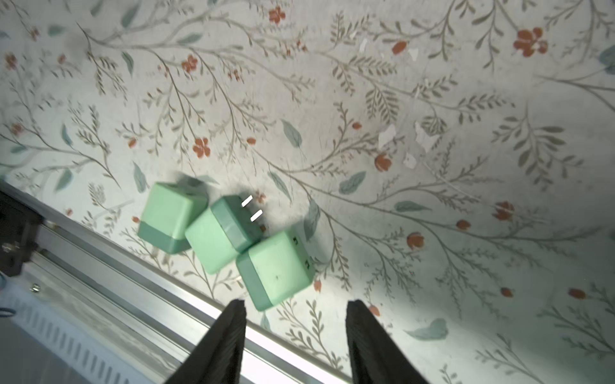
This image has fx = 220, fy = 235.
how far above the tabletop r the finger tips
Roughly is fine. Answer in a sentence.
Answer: The fingertips are 8 centimetres off the tabletop.
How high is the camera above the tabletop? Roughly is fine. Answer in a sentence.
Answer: The lens's height over the tabletop is 17 centimetres.
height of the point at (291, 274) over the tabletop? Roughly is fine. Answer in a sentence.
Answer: Relative to the tabletop, the height of the point at (291, 274) is 3 centimetres.
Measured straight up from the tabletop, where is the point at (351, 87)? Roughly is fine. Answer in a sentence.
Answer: Measured up from the tabletop, the point at (351, 87) is at 0 centimetres.
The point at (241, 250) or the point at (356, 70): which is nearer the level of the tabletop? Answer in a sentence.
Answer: The one that's lower is the point at (356, 70).
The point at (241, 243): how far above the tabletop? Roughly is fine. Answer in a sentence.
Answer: Relative to the tabletop, the height of the point at (241, 243) is 3 centimetres.
